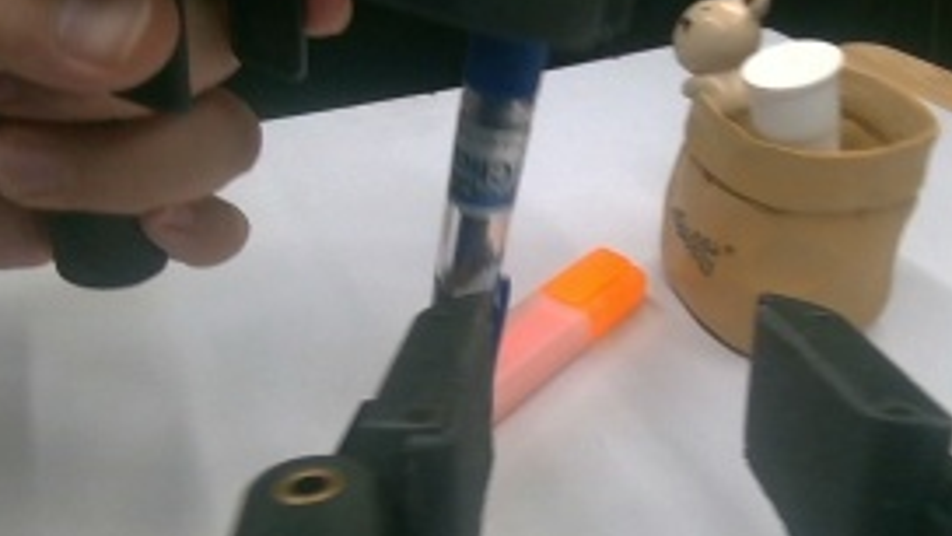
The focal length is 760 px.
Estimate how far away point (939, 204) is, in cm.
34.2
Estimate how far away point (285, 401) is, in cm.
24.3
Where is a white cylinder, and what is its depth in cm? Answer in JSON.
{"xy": [792, 89], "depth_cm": 20.1}
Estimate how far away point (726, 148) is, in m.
0.227
